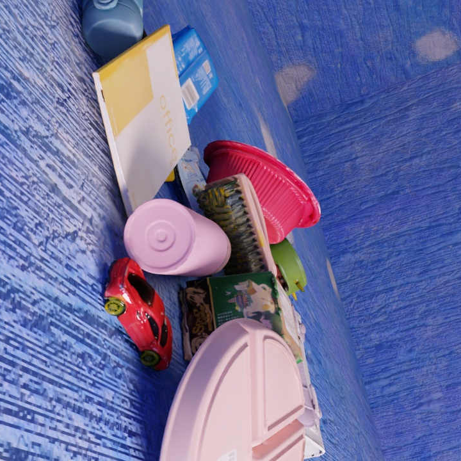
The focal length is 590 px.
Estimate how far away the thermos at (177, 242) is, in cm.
59.5
